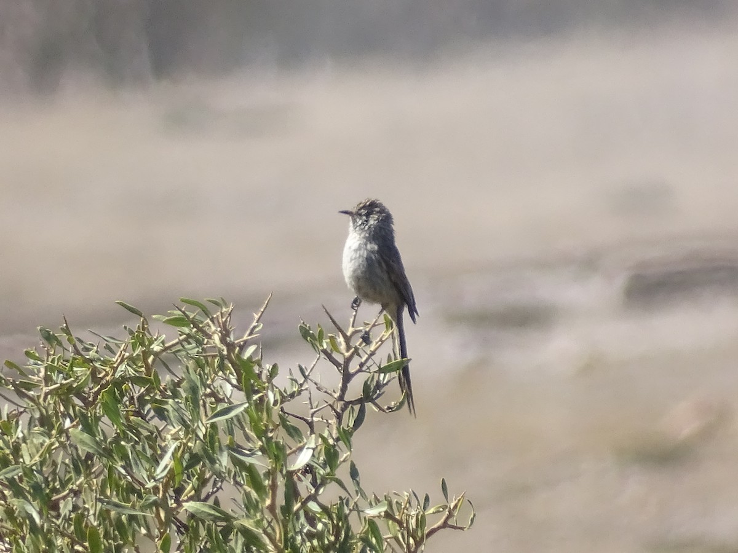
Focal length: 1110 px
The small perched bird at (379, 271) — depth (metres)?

0.757 meters.

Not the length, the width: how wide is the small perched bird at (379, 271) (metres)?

0.040 meters.

